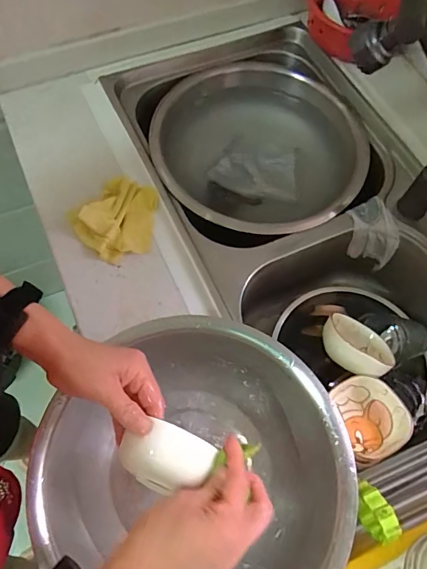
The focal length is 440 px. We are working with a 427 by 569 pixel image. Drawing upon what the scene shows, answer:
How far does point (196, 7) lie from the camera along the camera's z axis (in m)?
0.766

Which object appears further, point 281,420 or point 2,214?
point 2,214

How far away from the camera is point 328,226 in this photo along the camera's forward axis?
25.66 inches

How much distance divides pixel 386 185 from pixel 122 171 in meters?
0.433

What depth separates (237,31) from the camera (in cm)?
77.9

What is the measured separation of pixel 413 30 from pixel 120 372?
0.435 m

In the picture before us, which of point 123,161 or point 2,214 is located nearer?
point 123,161

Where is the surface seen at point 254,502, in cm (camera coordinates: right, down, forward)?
(3.2, 17.4, 34.9)

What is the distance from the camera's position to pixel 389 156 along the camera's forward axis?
725mm

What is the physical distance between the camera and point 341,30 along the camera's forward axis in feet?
2.356

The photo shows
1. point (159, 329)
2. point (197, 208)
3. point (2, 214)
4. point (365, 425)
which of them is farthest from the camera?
point (2, 214)

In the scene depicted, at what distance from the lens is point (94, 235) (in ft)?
1.937

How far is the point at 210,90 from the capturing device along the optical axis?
2.570 ft

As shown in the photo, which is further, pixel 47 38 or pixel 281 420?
pixel 47 38

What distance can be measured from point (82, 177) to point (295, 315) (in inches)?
15.10

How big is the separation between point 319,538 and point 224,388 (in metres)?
0.174

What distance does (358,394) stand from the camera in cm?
57.3

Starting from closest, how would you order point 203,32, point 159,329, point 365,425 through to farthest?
point 159,329 < point 365,425 < point 203,32

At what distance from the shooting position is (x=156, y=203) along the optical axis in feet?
2.036

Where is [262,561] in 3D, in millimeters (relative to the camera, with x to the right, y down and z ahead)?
(48, 274, 430)

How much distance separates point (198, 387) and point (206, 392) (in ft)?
0.038

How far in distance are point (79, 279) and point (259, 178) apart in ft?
1.077

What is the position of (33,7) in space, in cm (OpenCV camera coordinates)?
(-26.2, -40.3, 62.5)
